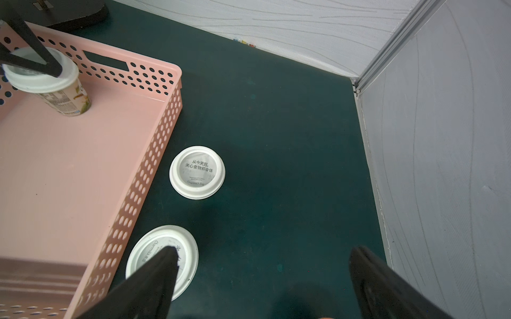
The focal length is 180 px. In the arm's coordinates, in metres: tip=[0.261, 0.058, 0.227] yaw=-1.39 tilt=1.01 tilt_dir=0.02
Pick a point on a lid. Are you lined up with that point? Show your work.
Lid: at (197, 168)
Where the gripper would land, going straight down: (227, 264)
Error right in the picture ≈ -0.060 m
Error up in the picture ≈ 0.112 m
Picture right, in the arm's axes = (cos(yaw), sin(yaw)) = (cos(-1.39), sin(-1.39)) = (0.180, -0.984)
Picture up, in the arm's axes = (-sin(yaw), cos(yaw)) = (0.984, 0.180)
Move = error right * picture right + error up * picture up = -0.060 * (0.180, -0.984) + 0.112 * (0.984, 0.180) = (0.099, 0.079) m
New position = tip + move = (0.261, 0.058) + (0.099, 0.079) = (0.360, 0.137) m
Distance to move = sqrt(0.099^2 + 0.079^2) = 0.127 m
Lined up (within 0.02 m)? 0.127 >= 0.02, so no
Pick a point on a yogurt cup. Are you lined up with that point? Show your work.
Yogurt cup: at (61, 91)
Where the gripper would land, going straight down: (227, 264)
Error right in the picture ≈ -0.272 m
Error up in the picture ≈ 0.204 m
Picture right, in the arm's axes = (cos(yaw), sin(yaw)) = (cos(-1.39), sin(-1.39)) = (0.180, -0.984)
Picture up, in the arm's axes = (-sin(yaw), cos(yaw)) = (0.984, 0.180)
Move = error right * picture right + error up * picture up = -0.272 * (0.180, -0.984) + 0.204 * (0.984, 0.180) = (0.152, 0.304) m
New position = tip + move = (0.261, 0.058) + (0.152, 0.304) = (0.413, 0.362) m
Distance to move = sqrt(0.152^2 + 0.304^2) = 0.340 m
Lined up (within 0.02 m)? 0.340 >= 0.02, so no
